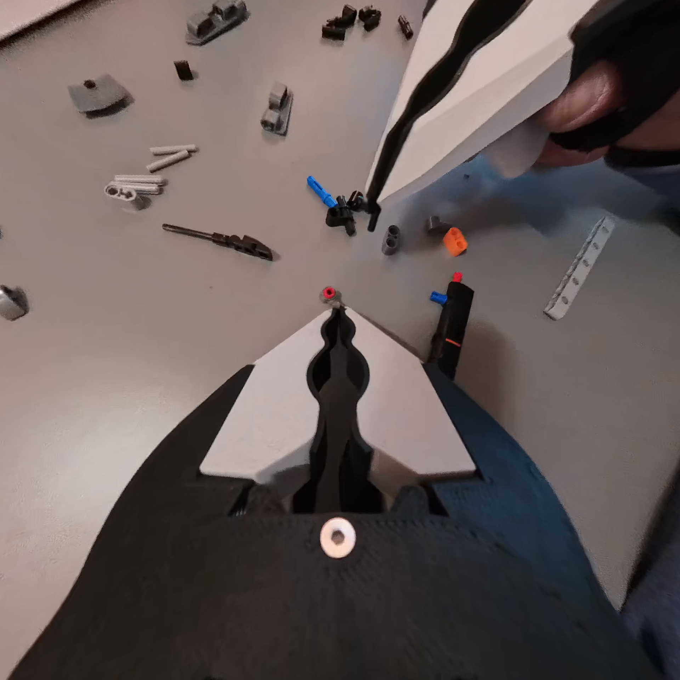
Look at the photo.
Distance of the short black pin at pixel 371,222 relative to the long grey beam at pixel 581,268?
Approx. 5.8 inches

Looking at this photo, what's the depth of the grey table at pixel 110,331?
Approx. 5.5 inches

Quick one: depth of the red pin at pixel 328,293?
Approx. 6.1 inches

